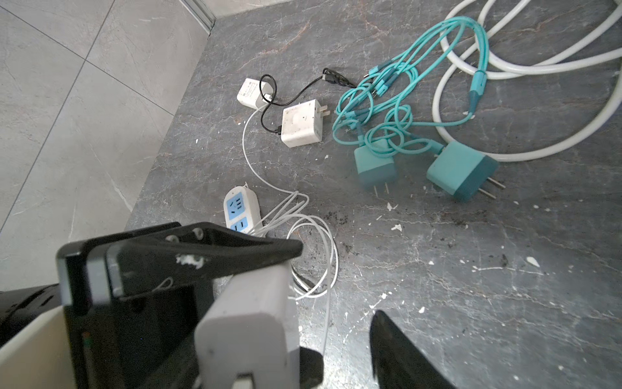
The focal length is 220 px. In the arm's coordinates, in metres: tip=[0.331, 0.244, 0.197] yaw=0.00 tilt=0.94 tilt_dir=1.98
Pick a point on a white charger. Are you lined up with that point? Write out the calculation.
White charger: pixel (248, 320)
Spot straight below the gripper: (295, 318)
Gap right in the picture ≈ 0.003 m
Gap up in the picture ≈ 0.004 m
Picture right, in the arm's axes = (cos(yaw), sin(yaw)) = (cos(0.00), sin(0.00)) = (1.000, 0.000)
Picture up, in the arm's axes = (-sin(yaw), cos(yaw)) = (0.000, 1.000)
Move = gap right × picture right + gap up × picture up = 0.003 × (1.000, 0.000) + 0.004 × (0.000, 1.000) = (0.003, 0.004) m
New position = tip + move = (0.331, 0.244) + (0.003, 0.004) = (0.334, 0.248) m
Length of the move = √(0.003² + 0.004²) = 0.005 m
Lined up (within 0.02 m)? 0.005 < 0.02, so yes
